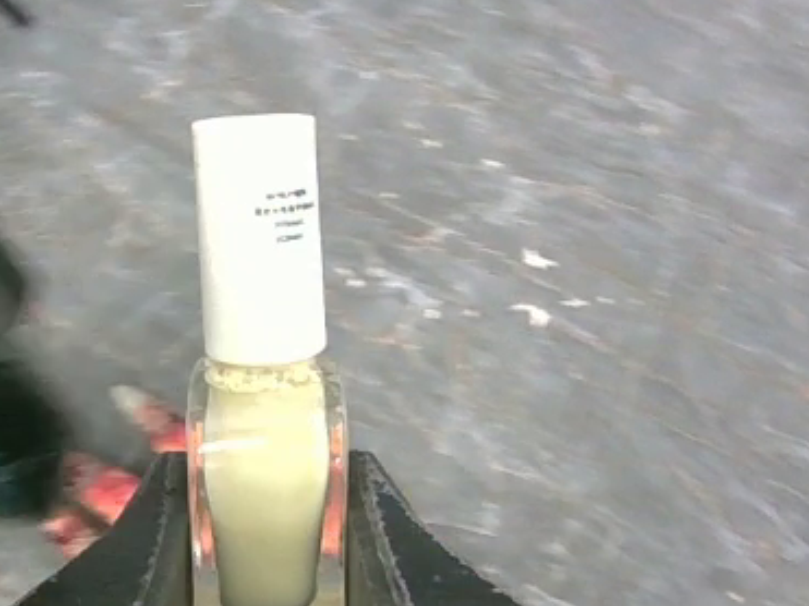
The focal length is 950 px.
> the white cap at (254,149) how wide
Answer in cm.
1.5 cm
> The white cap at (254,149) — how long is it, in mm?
31 mm
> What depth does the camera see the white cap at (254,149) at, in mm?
112 mm
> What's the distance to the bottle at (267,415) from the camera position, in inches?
4.5 in
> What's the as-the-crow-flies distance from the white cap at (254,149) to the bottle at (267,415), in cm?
3.2 cm
